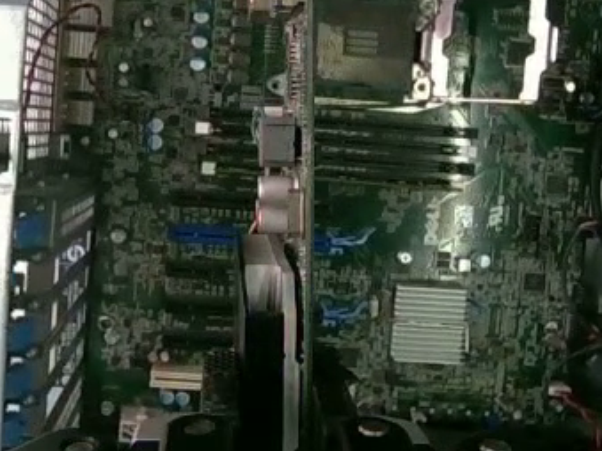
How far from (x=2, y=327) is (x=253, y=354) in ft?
0.476

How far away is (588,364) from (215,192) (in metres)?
0.241

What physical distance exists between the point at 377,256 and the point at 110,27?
19.6 centimetres

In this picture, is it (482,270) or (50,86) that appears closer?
(50,86)

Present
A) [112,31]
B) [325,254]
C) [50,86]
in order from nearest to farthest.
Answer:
[50,86]
[112,31]
[325,254]

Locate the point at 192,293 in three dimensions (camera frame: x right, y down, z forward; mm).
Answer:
(-63, 39, 403)

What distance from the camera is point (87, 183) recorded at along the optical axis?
1.186ft

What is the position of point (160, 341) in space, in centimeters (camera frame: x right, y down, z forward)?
(-8.1, 6.6, 40.4)

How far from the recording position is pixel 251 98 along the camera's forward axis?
1.282ft

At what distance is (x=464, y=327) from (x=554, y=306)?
0.188 feet

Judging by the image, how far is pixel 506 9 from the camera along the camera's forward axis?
402 mm

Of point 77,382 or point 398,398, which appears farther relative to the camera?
point 398,398

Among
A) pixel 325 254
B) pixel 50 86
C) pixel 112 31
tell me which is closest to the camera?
pixel 50 86

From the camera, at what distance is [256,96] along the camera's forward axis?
1.282ft

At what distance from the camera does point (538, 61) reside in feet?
1.171

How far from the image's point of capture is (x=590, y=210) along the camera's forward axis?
42.2 centimetres

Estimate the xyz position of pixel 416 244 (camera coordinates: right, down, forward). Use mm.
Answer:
(66, 10, 414)

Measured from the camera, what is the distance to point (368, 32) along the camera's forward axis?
39.2cm

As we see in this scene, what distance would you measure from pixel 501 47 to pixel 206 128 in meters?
0.176

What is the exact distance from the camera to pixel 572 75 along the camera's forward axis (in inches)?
16.15

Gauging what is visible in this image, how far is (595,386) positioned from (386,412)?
124 mm

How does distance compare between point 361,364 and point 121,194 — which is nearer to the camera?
point 121,194

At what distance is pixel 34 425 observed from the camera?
0.974ft
